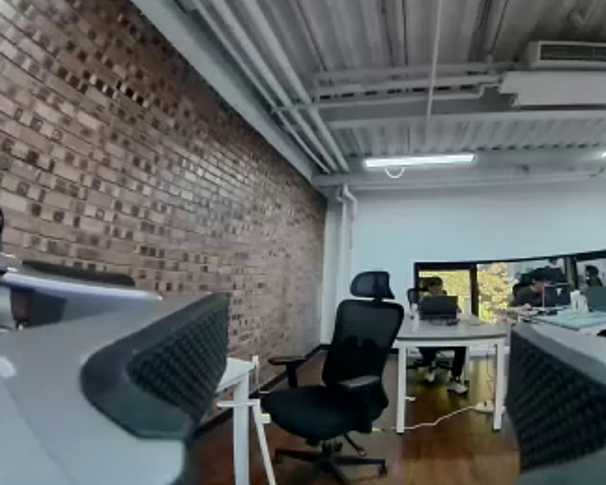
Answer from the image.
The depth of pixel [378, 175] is 3.55 m.
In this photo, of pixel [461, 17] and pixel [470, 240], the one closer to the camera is pixel [461, 17].
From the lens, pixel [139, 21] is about 1.12 m away.
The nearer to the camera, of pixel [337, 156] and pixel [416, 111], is pixel [416, 111].
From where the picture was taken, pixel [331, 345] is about 1.85 m away.
